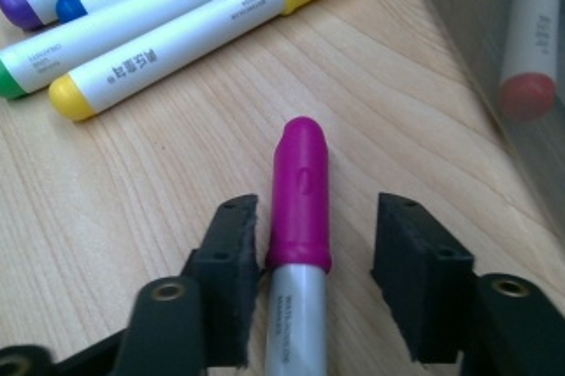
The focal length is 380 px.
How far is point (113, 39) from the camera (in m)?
0.14
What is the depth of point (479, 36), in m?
0.13
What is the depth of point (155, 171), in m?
0.12
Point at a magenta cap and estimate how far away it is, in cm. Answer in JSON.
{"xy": [300, 218], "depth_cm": 8.6}
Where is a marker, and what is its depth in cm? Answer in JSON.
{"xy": [127, 69], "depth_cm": 12.5}
